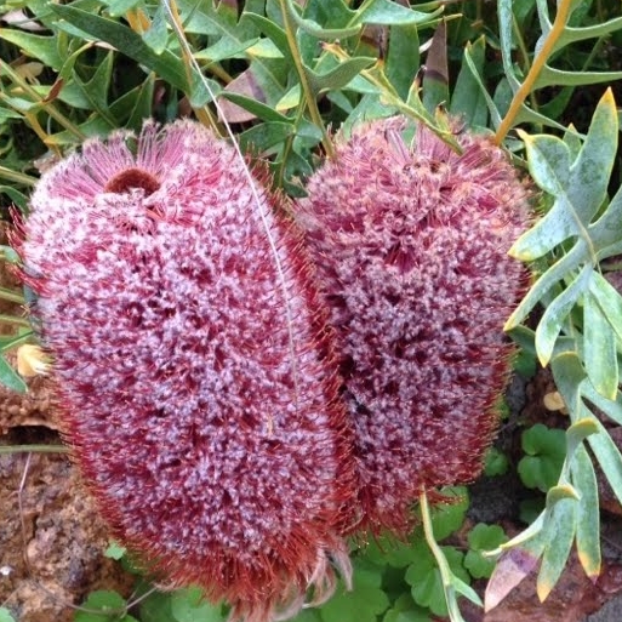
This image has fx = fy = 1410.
> how far is the brown rock located at (22, 526) from the red banksia flower spike located at (192, 366) in real life
A. 109 mm
B. 179 mm
C. 296 mm
B
> How wide is the red banksia flower spike located at (192, 366), for grasping purposes?
A. 125 mm
B. 77 mm
B
> how long is the red banksia flower spike located at (192, 366)
A. 140 mm
B. 229 mm
A
> What's the distance from my viewpoint to the red banksia flower spike located at (192, 366)?
A. 728 mm
B. 383 mm
C. 1386 mm
D. 201 mm
B
